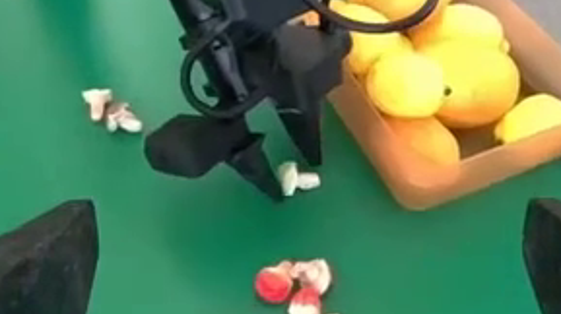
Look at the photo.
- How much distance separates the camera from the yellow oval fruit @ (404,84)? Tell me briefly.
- From the lens, the yellow oval fruit @ (404,84) is about 0.481 metres away.
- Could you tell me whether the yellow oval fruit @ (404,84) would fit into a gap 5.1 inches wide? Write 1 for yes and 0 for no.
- 1
